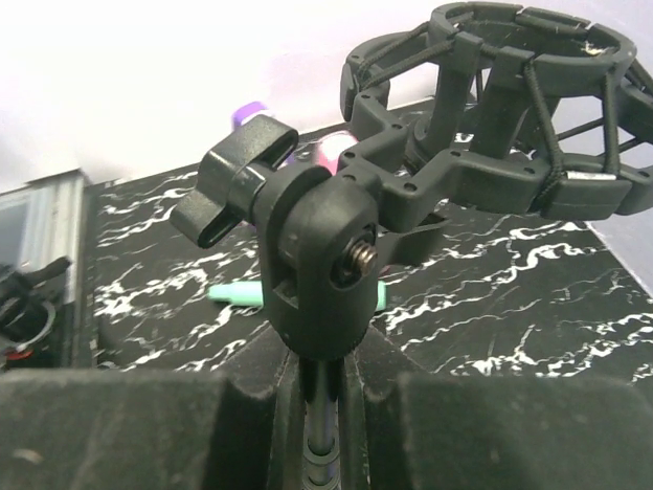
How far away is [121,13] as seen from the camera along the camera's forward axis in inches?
22.37

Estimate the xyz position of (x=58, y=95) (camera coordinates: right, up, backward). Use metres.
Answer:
(-0.414, 0.230, -0.628)

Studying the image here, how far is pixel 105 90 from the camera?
643 mm

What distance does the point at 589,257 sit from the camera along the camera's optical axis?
1.810 feet

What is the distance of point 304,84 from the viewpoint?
0.736 metres

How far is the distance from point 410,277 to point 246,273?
23.1 cm

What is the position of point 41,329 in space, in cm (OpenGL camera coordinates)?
(-37.9, -11.2, -54.1)

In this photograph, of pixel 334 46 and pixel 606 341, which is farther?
pixel 334 46

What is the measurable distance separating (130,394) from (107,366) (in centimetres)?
57.4

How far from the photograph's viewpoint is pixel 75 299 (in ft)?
1.939

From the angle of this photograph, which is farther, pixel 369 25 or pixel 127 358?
pixel 369 25

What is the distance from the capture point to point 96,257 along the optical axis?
630 mm

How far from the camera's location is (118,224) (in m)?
0.664

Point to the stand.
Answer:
(311, 243)

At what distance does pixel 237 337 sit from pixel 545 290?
40.6cm

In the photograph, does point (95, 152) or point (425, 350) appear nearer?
point (425, 350)

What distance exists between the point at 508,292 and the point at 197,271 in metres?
0.430

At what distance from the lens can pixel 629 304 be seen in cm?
50.8
